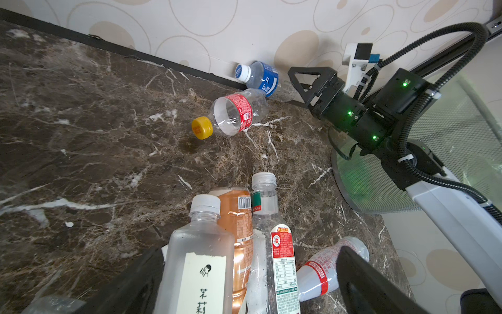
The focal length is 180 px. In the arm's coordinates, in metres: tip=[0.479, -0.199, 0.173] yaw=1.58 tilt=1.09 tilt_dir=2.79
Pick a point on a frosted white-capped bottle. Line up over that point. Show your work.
Frosted white-capped bottle: at (196, 285)
Spot straight below the gripper: (202, 259)
Gap right in the image ≈ -0.003 m
Gap up in the image ≈ -0.016 m
Image right, in the arm's axes = (cos(yaw), sin(yaw)) = (cos(1.58), sin(1.58)) = (-0.009, 1.000)
Image up, in the arm's axes = (-sin(yaw), cos(yaw)) = (-1.000, -0.009)
Move = gap right × image right + gap up × image up = -0.003 × (-0.009, 1.000) + (-0.016) × (-1.000, -0.009) = (0.016, -0.003) m
Target = tip + move = (0.479, -0.199) + (0.016, -0.003) = (0.495, -0.202) m
Length of the move = √(0.016² + (-0.003)²) = 0.016 m
Lined up to begin with (within 0.02 m)? 0.016 < 0.02, so yes
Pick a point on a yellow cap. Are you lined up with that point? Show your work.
Yellow cap: at (201, 124)
Spot straight below the gripper: (202, 259)
Gap right in the image ≈ -0.004 m
Gap up in the image ≈ 0.156 m
Image right, in the arm's axes = (cos(yaw), sin(yaw)) = (cos(1.58), sin(1.58)) = (-0.009, 1.000)
Image up, in the arm's axes = (-sin(yaw), cos(yaw)) = (-1.000, -0.009)
Move = gap right × image right + gap up × image up = -0.004 × (-0.009, 1.000) + 0.156 × (-1.000, -0.009) = (-0.156, -0.005) m
Target = tip + move = (0.479, -0.199) + (-0.156, -0.005) = (0.323, -0.204) m
Length of the move = √((-0.156)² + (-0.005)²) = 0.156 m
Lined up (within 0.02 m)? 0.156 ≥ 0.02, so no
